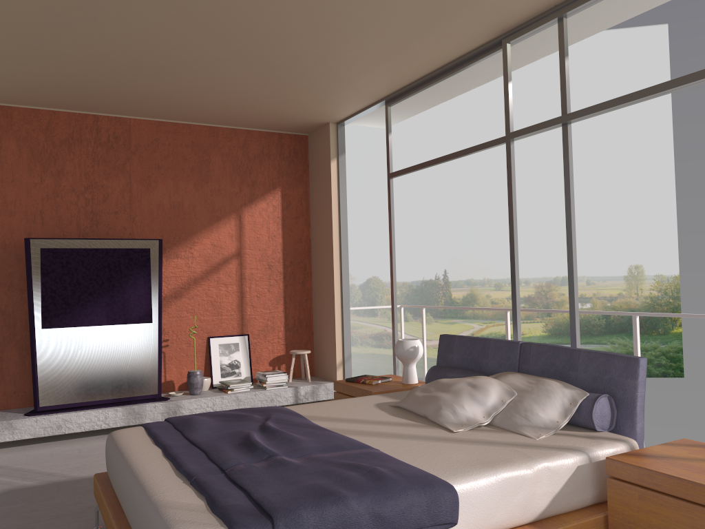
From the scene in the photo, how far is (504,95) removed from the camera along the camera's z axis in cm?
451

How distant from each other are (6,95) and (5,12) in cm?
188

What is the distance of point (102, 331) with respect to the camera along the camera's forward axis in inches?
225

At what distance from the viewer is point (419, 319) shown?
23.4 meters

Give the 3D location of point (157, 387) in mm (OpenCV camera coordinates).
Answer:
(-1887, 1188, 5902)

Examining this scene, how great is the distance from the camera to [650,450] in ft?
9.01

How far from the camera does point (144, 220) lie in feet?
20.9

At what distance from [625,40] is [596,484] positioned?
76.3 feet

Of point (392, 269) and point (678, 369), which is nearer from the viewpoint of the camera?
point (392, 269)

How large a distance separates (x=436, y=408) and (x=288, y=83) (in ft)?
10.9

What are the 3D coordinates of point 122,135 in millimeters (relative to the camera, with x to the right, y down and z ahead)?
(-2373, -1334, 6309)

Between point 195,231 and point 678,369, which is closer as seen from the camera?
point 195,231

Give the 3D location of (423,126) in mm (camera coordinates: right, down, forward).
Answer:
(2727, -5335, 23595)

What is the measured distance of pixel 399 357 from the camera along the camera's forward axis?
185 inches

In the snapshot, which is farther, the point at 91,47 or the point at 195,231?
the point at 195,231

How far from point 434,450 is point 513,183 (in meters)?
2.32

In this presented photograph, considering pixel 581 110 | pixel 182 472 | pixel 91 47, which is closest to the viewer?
pixel 182 472

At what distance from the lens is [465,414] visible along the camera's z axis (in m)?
3.30

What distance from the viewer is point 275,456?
263 cm

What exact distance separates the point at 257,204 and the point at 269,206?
143mm

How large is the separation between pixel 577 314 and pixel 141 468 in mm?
2805

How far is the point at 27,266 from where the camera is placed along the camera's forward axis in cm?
551

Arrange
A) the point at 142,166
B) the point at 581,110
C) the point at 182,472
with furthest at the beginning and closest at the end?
the point at 142,166 → the point at 581,110 → the point at 182,472
